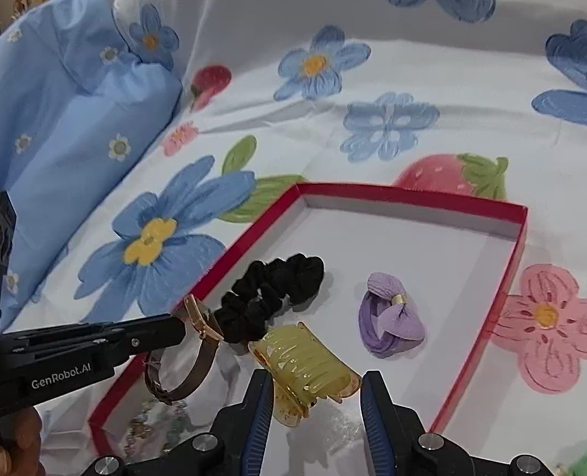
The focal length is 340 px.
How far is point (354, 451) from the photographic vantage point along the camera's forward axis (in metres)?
0.14

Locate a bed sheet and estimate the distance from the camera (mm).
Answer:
(416,83), 342 mm

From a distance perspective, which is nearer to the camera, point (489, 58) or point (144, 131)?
point (489, 58)

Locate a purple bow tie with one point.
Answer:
[389,322]

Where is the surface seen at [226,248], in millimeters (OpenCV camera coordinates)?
(-63, 9, 314)

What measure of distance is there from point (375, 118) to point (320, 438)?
321mm

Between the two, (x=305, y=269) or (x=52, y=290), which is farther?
(x=52, y=290)

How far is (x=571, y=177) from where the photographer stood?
0.19 m

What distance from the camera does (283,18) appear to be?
42.6 cm

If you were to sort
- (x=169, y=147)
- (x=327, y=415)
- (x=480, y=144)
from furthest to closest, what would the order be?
(x=169, y=147) → (x=480, y=144) → (x=327, y=415)

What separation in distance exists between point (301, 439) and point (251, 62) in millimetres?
547

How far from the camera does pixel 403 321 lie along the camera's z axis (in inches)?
6.80

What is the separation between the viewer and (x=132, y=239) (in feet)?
1.36

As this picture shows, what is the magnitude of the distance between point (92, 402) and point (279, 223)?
0.24 meters

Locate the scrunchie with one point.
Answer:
(275, 290)

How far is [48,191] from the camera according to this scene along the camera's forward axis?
49.5 cm

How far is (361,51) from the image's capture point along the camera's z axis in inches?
15.31

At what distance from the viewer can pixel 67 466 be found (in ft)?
0.54

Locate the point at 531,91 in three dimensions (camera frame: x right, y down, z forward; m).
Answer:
(0.246, -0.171, 0.266)

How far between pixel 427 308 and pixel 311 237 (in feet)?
0.42
